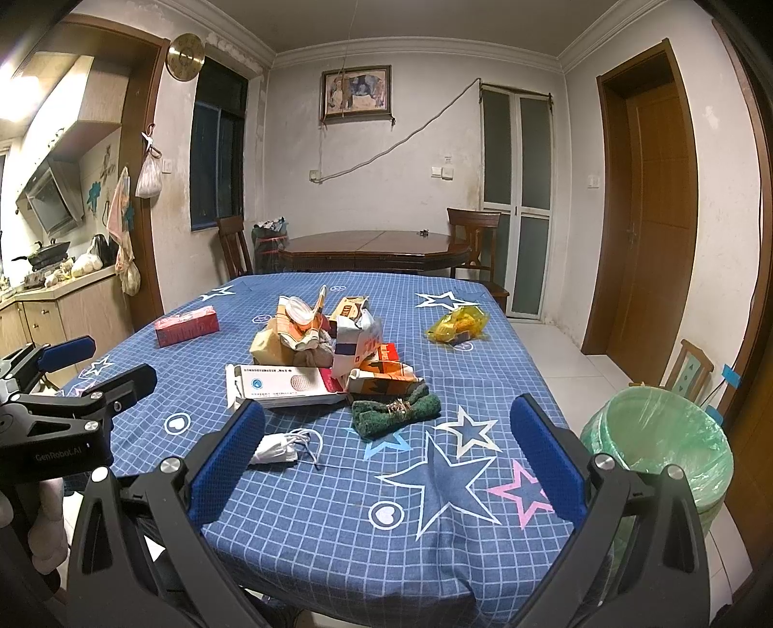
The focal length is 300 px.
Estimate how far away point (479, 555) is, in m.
0.15
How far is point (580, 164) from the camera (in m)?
1.72
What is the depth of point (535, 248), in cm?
222.6
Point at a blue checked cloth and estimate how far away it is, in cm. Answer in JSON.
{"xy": [430, 524], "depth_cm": 18.4}
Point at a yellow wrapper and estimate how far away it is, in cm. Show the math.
Location: (465, 323)
Endpoints: (451, 312), (465, 340)
Size in the image = sqrt((465 - 451)**2 + (340 - 312)**2) = 31 px
Physical size ~ 5.2 cm
Depth = focal length * physical size / size in the image = 300 * 5.2 / 31 = 50.3 cm
